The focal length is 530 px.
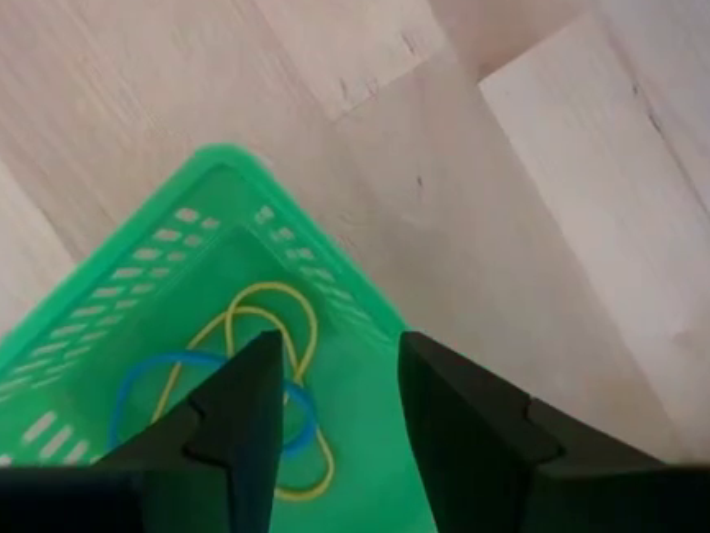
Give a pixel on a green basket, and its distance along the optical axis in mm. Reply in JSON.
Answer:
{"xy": [138, 323], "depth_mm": 163}

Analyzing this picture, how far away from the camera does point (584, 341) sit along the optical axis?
18.9 cm

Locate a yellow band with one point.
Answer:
[291, 351]

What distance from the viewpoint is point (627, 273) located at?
0.19 m

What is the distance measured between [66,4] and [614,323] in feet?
0.67

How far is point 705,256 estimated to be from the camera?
0.19 metres

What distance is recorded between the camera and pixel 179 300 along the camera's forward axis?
0.16 meters

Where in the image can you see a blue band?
(161, 389)

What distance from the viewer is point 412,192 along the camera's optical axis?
17.4cm

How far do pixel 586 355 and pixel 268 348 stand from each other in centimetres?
13.5

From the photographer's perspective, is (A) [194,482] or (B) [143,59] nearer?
(A) [194,482]

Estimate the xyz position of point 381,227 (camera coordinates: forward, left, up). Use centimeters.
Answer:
(17.4, -0.8, 1.3)

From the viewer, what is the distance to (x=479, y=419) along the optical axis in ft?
0.24

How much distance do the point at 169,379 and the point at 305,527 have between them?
7.0 centimetres

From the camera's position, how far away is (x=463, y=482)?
0.08 meters

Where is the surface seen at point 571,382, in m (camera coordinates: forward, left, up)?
(0.190, -0.073, -0.040)

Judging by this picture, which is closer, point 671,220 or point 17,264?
point 17,264

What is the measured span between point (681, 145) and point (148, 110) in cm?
17.3

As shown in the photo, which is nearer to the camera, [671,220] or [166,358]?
[166,358]

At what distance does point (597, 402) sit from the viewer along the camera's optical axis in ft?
0.63
